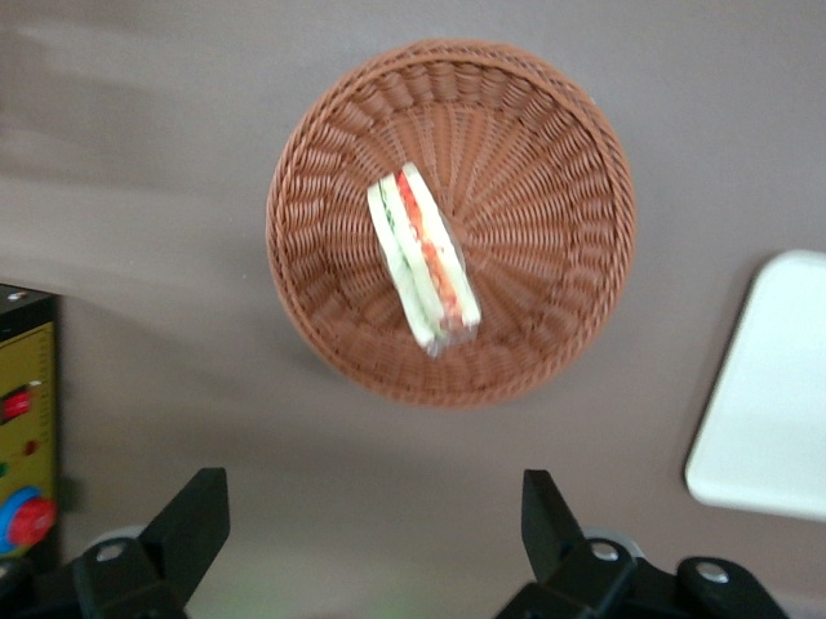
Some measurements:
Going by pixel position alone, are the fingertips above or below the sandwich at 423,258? below
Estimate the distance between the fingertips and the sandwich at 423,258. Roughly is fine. 221 mm
